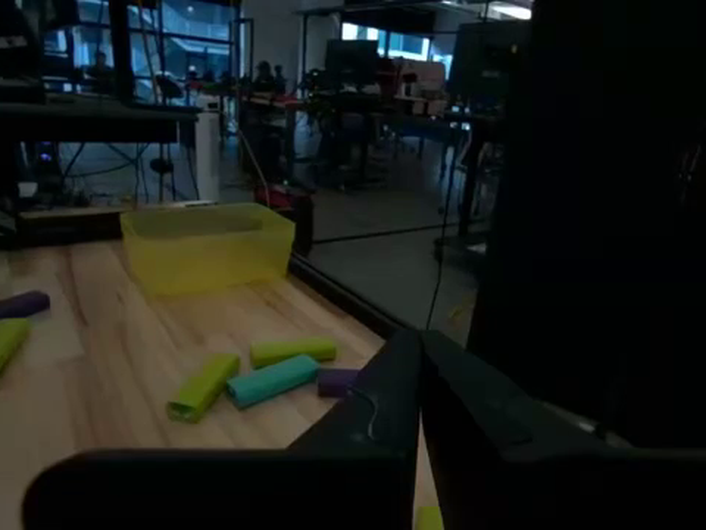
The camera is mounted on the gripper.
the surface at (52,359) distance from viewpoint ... 40.6 centimetres
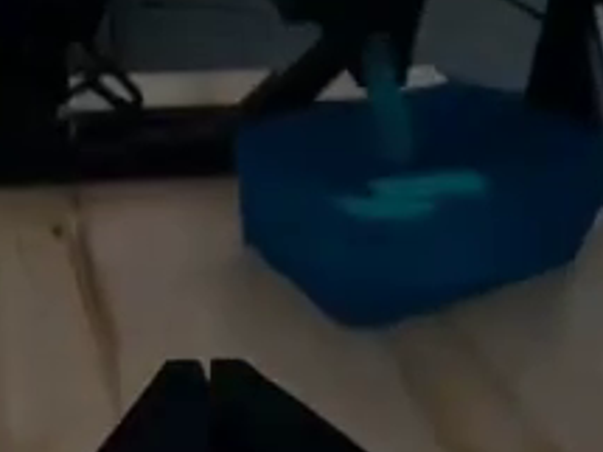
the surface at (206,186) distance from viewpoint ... 58.8 centimetres
